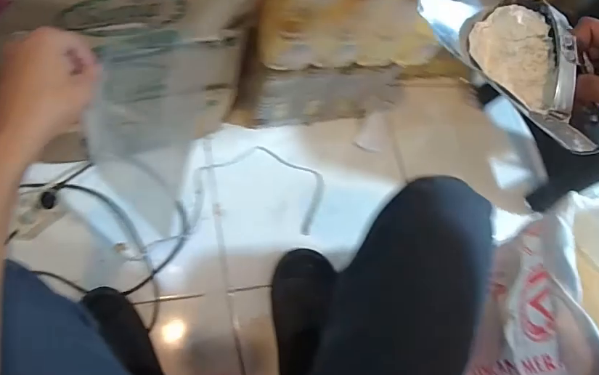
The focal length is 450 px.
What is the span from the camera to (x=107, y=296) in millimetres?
694

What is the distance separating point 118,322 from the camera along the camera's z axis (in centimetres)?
68.7

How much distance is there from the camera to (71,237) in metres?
0.695

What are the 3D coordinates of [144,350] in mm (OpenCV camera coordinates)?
(-261, 274, 685)

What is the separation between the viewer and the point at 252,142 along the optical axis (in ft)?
2.798

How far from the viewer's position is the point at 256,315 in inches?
29.99

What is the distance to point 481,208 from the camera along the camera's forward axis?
0.408 metres

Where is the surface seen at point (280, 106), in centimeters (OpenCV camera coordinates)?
(-3.6, -15.0, 81.6)

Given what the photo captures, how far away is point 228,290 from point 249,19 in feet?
1.478

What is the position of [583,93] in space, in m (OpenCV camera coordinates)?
(0.211, -0.069, 0.277)

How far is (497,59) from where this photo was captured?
0.293m

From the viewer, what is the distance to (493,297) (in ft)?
1.954

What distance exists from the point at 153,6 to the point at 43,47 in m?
0.202

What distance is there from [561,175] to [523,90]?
2.701 feet

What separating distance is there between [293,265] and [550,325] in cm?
45.2

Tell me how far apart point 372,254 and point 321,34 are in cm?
30.9

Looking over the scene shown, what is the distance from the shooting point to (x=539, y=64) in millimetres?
286
